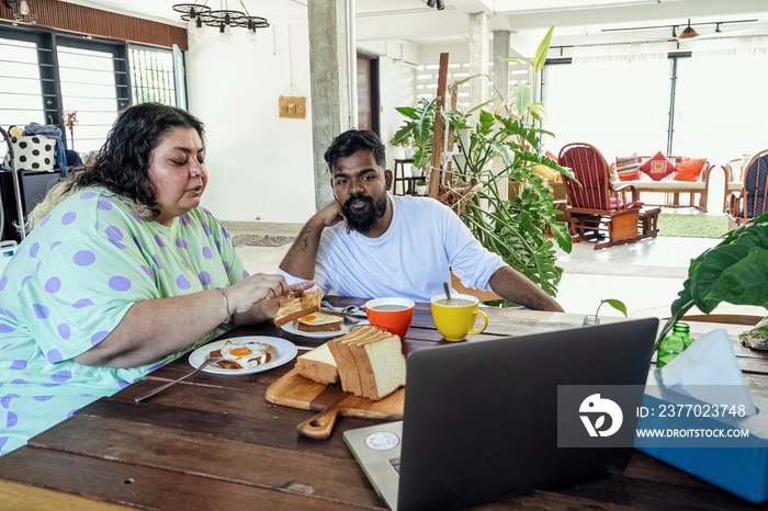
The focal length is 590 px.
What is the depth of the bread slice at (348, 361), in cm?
106.2
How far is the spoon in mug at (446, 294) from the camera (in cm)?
137.9
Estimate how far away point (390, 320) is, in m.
1.347
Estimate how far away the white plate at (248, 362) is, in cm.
130.9
